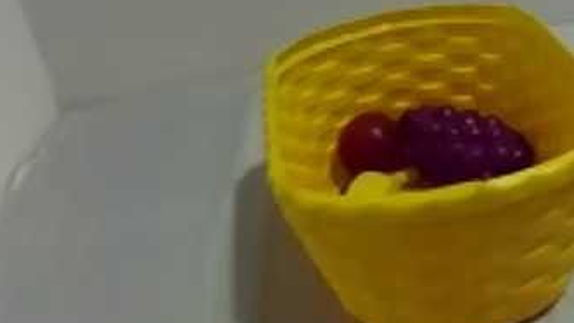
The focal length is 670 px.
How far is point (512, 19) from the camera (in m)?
0.449
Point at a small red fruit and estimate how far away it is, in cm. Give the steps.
Pixel: (372, 152)
Opposite edges: (337, 144), (399, 141)
Span in pixels = sqrt((399 - 337)^2 + (144 - 141)^2) = 62 px
True span ≈ 4.5 cm
Depth = focal length * true span / span in pixels = 670 * 4.5 / 62 = 48.6 cm
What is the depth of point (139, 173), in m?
0.575
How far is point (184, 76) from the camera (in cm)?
70.7
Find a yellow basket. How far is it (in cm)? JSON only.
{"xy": [445, 261], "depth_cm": 31.2}
